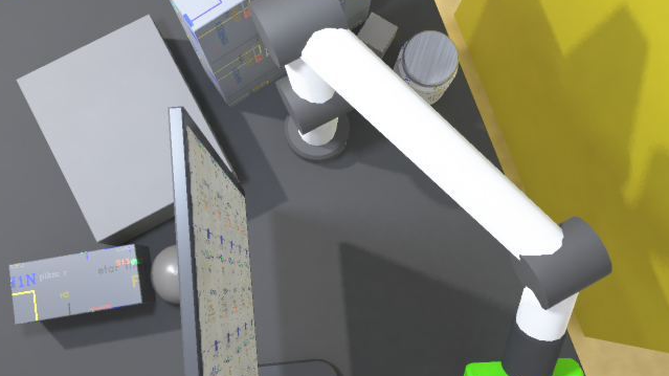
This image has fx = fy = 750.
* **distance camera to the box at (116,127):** 31.9 in.
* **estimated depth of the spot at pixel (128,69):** 32.2 in.
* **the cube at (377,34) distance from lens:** 34.7 in.
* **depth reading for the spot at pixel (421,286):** 34.8 in.
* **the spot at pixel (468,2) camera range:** 63.8 in.
